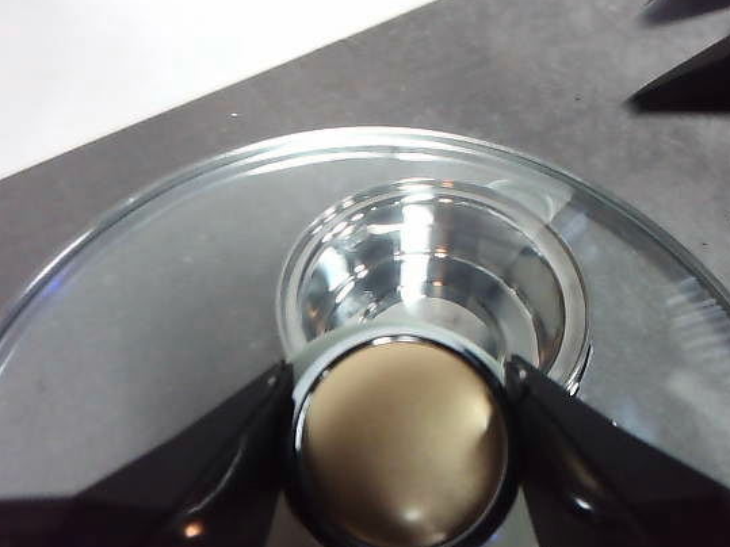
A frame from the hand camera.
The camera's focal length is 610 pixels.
1. Which one is closer up, pixel (107, 180) or pixel (126, 340)?
a) pixel (107, 180)
b) pixel (126, 340)
b) pixel (126, 340)
2. What's the distance to pixel (41, 79) from the camera position?
a) 44.4 centimetres
b) 68.6 centimetres
b) 68.6 centimetres
3. Is it pixel (578, 159) or pixel (356, 478) that's farther from the camera?
a) pixel (356, 478)
b) pixel (578, 159)
b) pixel (578, 159)
4. Please compare pixel (507, 286) and pixel (18, 142) and say which is nearer to the camera.
a) pixel (507, 286)
b) pixel (18, 142)
a) pixel (507, 286)
